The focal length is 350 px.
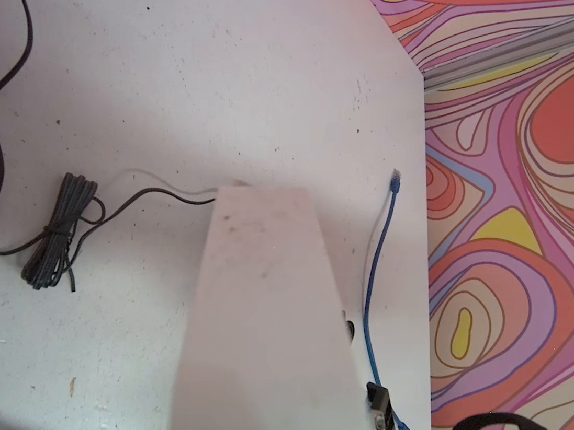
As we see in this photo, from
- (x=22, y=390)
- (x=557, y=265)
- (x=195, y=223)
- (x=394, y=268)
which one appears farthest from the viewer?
(x=557, y=265)

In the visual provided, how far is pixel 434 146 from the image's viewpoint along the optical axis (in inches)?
32.44

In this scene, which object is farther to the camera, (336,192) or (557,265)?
(557,265)

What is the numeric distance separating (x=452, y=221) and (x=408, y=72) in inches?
11.80

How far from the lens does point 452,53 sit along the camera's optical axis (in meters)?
0.78

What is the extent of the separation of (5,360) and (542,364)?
0.77 m

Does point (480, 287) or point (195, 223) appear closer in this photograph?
point (195, 223)

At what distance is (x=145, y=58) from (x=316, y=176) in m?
0.23

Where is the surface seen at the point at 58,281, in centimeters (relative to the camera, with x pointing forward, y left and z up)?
(17.7, 12.2, -3.3)

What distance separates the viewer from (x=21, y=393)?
6.69 inches

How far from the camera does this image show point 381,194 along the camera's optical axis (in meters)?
0.56

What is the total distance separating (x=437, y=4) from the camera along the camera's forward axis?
66.0 centimetres

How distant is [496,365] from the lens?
2.216ft

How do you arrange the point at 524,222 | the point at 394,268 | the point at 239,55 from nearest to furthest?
the point at 239,55 → the point at 394,268 → the point at 524,222

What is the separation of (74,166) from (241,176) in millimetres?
143

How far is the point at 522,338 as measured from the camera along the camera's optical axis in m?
0.66

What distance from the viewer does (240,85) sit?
12.88 inches

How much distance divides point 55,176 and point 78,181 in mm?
15

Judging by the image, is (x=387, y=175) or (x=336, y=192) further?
(x=387, y=175)

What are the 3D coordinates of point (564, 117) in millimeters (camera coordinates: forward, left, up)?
(689, -503, 164)

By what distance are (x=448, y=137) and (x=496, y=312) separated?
1.168 ft

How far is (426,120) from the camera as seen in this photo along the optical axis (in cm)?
84.8

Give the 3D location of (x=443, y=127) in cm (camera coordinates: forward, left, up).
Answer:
(81.9, -34.5, 17.9)
